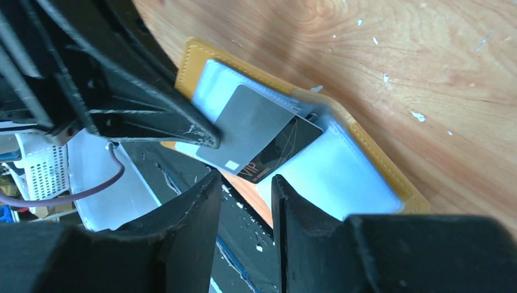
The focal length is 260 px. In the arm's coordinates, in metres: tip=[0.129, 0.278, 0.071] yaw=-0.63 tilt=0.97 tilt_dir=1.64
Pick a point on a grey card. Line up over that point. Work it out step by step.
Grey card: at (255, 130)
Going straight down, the gripper lands at: (272, 168)
Gap right in the picture ≈ -0.001 m
Gap up in the picture ≈ 0.025 m
Picture right, in the arm's axes = (cos(yaw), sin(yaw)) = (cos(-0.63), sin(-0.63)) = (0.808, -0.589)
Picture up, in the arm's axes = (-sin(yaw), cos(yaw)) = (0.589, 0.808)
Move = gap right * picture right + gap up * picture up = -0.001 * (0.808, -0.589) + 0.025 * (0.589, 0.808) = (0.014, 0.021) m
Goal = tip + move = (0.129, 0.278) + (0.014, 0.021) = (0.143, 0.299) m
Length of the move = sqrt(0.014^2 + 0.021^2) = 0.025 m
Already lined up (within 0.02 m)? 0.025 >= 0.02, so no
